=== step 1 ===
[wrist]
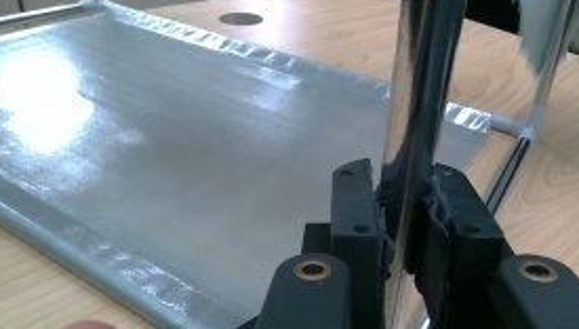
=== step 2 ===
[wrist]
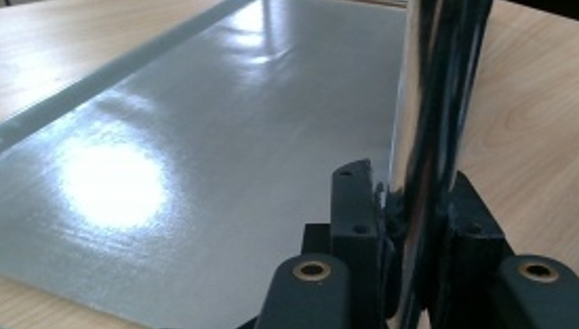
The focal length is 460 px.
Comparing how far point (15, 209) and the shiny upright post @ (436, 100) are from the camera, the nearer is the shiny upright post @ (436, 100).
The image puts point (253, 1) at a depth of 20.8 inches.
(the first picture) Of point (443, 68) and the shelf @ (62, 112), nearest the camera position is point (443, 68).
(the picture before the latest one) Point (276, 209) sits 9.9 inches from the camera.
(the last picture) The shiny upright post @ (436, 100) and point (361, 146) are 8.5 inches apart.
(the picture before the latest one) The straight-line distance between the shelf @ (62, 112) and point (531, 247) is 12.5 inches.
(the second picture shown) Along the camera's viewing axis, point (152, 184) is 10.3 inches out.
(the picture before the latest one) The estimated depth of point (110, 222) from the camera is 9.6 inches.
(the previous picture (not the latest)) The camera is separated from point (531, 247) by 8.8 inches.
